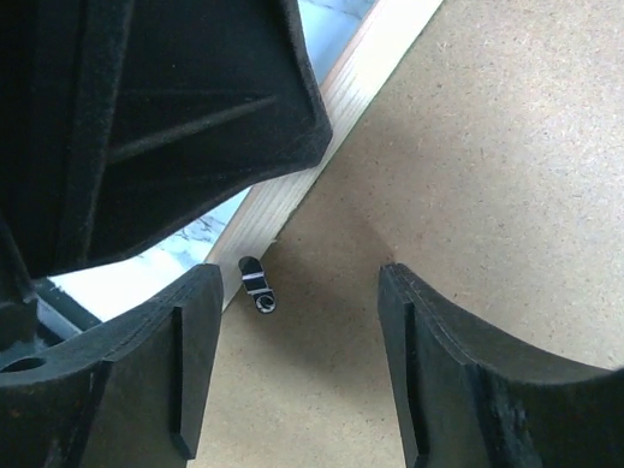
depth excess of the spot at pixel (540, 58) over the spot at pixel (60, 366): 5.3 cm.
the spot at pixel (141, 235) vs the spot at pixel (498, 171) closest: The spot at pixel (141, 235).
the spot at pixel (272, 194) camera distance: 14.9 cm.
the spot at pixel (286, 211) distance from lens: 15.1 cm.
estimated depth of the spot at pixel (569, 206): 13.9 cm.
